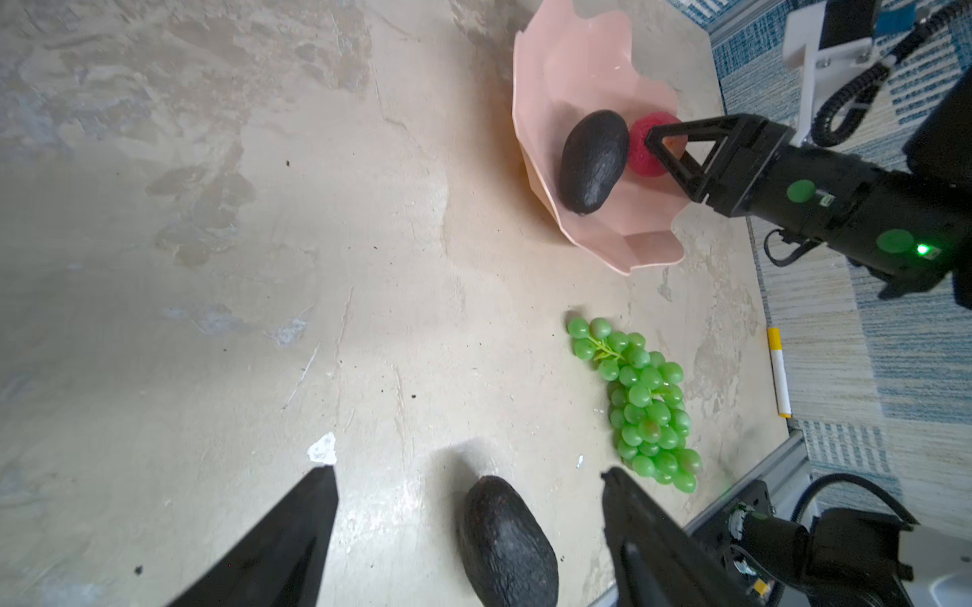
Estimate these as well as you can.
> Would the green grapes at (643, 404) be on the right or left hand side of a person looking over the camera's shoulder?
right
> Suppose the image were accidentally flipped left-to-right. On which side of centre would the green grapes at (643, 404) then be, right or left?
left
